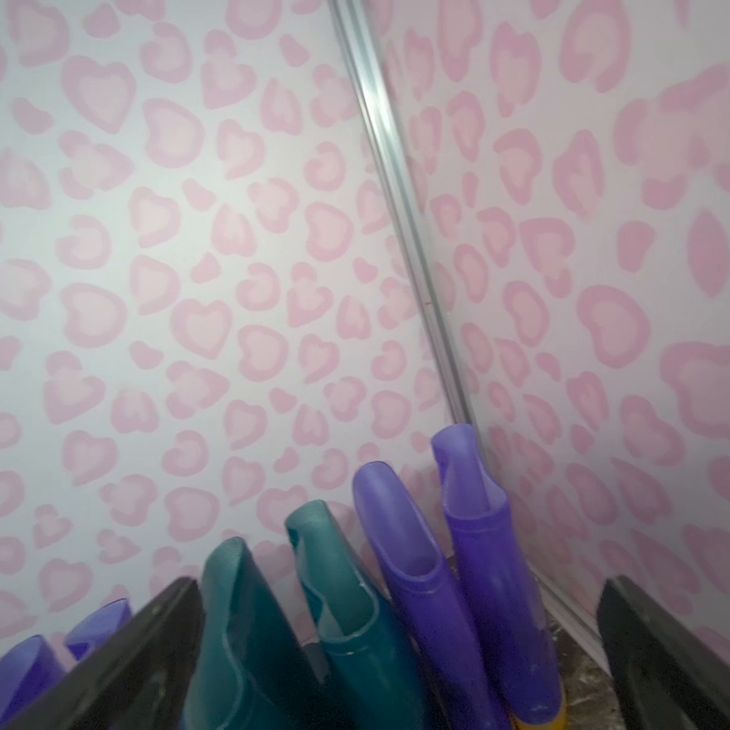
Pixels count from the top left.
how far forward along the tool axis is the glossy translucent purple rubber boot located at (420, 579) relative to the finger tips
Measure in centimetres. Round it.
The glossy translucent purple rubber boot located at (420, 579): 13 cm.
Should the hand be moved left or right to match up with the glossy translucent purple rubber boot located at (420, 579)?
I'm going with right.
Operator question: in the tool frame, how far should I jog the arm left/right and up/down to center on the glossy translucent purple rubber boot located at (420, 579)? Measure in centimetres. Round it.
The sideways and vertical offset from the gripper's axis to the glossy translucent purple rubber boot located at (420, 579) is 1 cm right and 16 cm down.
